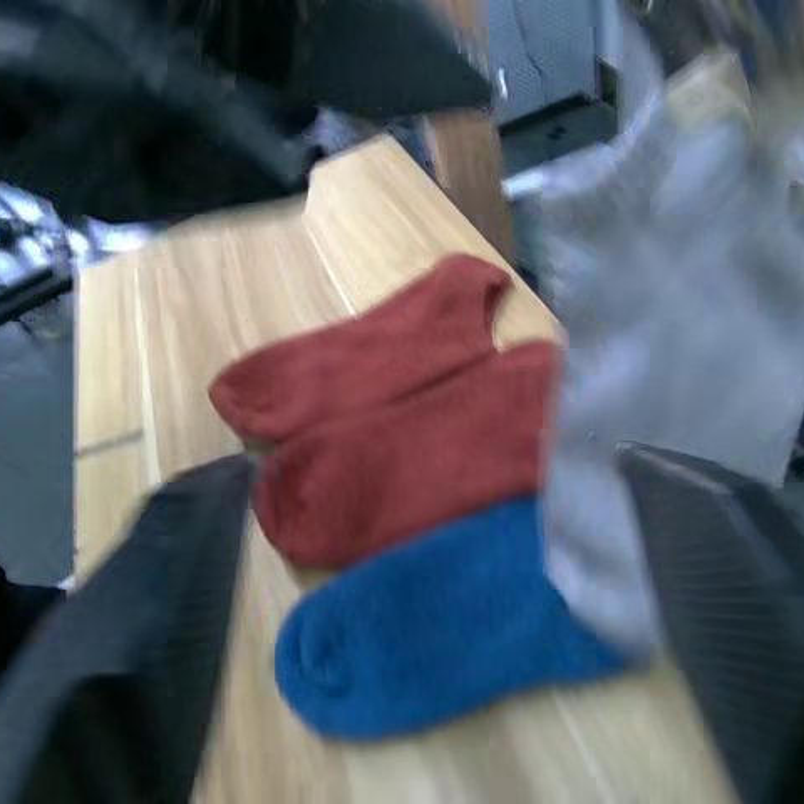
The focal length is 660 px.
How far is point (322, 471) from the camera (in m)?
0.341
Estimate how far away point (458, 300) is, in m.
0.406
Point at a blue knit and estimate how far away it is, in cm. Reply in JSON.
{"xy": [446, 623], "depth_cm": 27.8}
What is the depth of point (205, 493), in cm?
8.7
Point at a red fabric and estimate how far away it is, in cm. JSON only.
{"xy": [350, 367], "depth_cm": 39.5}
